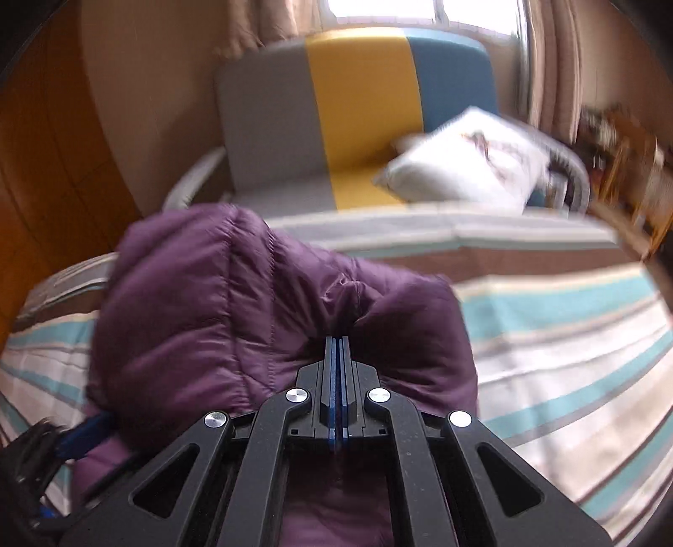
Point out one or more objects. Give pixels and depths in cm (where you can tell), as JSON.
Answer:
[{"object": "striped sheet", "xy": [567, 336]}, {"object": "white cushion", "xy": [467, 168], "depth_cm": 50.3}]

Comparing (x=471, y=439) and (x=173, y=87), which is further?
(x=173, y=87)

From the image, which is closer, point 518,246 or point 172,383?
point 172,383

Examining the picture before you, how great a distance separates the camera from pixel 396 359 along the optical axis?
0.374 feet

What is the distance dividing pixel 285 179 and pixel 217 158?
26.5cm

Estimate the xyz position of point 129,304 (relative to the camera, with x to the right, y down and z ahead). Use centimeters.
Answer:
(-11.8, 1.4, 11.4)

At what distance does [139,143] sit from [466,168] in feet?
5.289

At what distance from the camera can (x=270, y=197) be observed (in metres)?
0.826

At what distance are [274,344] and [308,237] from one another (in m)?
0.206

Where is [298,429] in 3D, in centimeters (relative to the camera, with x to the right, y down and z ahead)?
(-1.1, 4.5, 6.8)

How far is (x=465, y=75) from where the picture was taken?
674mm

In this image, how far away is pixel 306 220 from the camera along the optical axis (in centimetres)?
33.9

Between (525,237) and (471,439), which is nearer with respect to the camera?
(471,439)

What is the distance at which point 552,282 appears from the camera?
21.2 centimetres

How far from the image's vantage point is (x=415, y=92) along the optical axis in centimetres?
73.1

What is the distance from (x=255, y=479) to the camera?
0.048m

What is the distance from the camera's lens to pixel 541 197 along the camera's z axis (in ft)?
1.810

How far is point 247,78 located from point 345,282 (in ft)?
3.158
